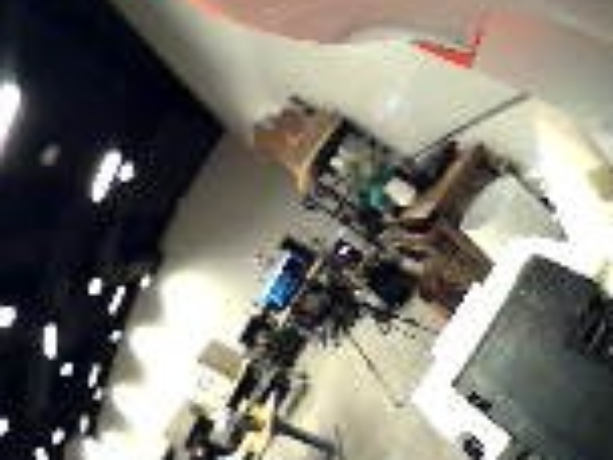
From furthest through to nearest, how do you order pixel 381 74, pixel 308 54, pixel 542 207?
pixel 308 54
pixel 381 74
pixel 542 207

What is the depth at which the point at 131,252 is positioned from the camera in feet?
18.27

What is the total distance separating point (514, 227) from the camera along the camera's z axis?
0.88 meters

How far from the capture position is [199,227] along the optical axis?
6323 mm

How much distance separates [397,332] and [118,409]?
6.76 m

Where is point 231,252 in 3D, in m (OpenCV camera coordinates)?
(-1.485, 0.397, 6.193)

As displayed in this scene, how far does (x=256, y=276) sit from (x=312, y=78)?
4634 millimetres

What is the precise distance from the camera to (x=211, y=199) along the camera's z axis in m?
6.39

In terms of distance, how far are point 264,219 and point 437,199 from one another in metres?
5.24

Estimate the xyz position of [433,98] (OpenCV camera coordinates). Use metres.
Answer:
(0.518, -0.605, 1.271)

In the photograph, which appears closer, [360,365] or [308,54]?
[308,54]

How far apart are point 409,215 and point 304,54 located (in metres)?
1.11

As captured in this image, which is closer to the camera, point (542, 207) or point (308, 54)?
point (542, 207)

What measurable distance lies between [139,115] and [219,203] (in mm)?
2570

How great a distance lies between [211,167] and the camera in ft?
21.34

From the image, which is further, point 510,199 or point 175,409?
point 175,409

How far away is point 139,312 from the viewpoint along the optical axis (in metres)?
6.13

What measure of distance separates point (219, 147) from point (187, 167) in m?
0.81

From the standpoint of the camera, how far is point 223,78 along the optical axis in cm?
315.7

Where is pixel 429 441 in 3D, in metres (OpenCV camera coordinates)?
(0.659, 1.168, 1.330)

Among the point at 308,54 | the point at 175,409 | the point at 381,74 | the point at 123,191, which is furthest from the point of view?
the point at 175,409

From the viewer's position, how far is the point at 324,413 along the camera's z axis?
9.588ft

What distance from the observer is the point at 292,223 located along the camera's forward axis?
616.9 centimetres
